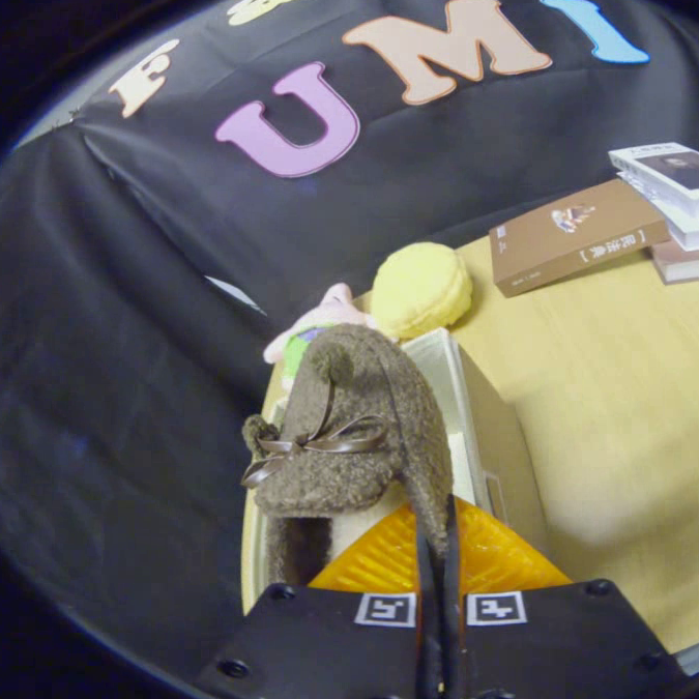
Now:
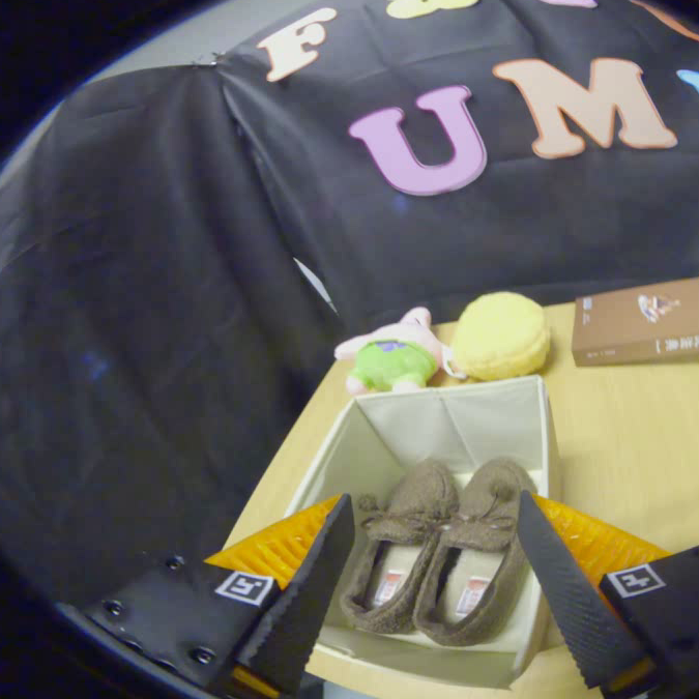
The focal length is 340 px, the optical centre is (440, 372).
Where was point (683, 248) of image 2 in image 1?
[589, 157]
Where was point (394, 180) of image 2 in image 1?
[274, 169]
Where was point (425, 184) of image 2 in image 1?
[306, 164]
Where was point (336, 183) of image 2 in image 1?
[218, 190]
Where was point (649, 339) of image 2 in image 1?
[573, 251]
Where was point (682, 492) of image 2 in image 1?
[659, 406]
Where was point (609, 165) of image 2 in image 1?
[487, 96]
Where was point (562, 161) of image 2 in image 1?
[437, 103]
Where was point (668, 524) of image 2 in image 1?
[654, 444]
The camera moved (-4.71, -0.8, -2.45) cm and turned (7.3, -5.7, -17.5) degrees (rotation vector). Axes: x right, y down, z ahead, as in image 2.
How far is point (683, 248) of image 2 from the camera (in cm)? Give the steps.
Same point in image 1: (589, 157)
Lens distortion: too large to triangulate
Depth by eye ≈ 61.6 cm
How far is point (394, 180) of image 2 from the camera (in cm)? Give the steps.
Same point in image 1: (274, 169)
Lens distortion: too large to triangulate
Depth by eye ≈ 70.5 cm
